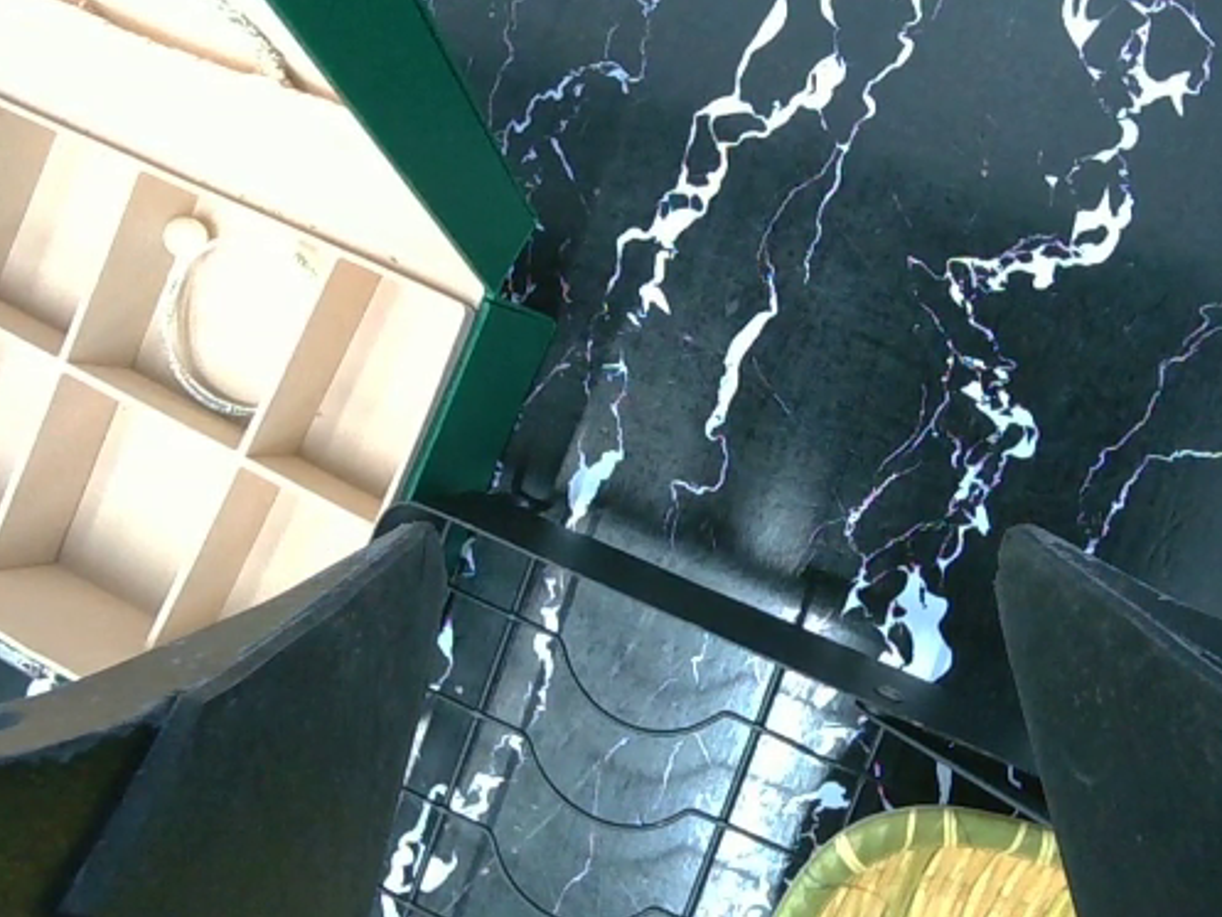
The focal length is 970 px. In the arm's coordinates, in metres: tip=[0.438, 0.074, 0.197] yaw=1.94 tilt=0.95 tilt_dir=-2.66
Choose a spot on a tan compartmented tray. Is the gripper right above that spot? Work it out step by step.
Tan compartmented tray: pixel (109, 515)
Spot straight below the gripper: (808, 512)
Gap right in the image ≈ -0.272 m
Gap up in the image ≈ 0.000 m
Image right, in the arm's axes = (cos(yaw), sin(yaw)) = (cos(1.94), sin(1.94)) = (-0.361, 0.933)
Image up, in the arm's axes = (-sin(yaw), cos(yaw)) = (-0.933, -0.361)
Move = gap right × image right + gap up × image up = -0.272 × (-0.361, 0.933) + 0.000 × (-0.933, -0.361) = (0.098, -0.254) m
Goal = tip + move = (0.438, 0.074) + (0.098, -0.254) = (0.536, -0.180) m
Distance to move = √(0.098² + (-0.254)²) = 0.272 m
Lined up (within 0.02 m)? 0.272 ≥ 0.02, so no
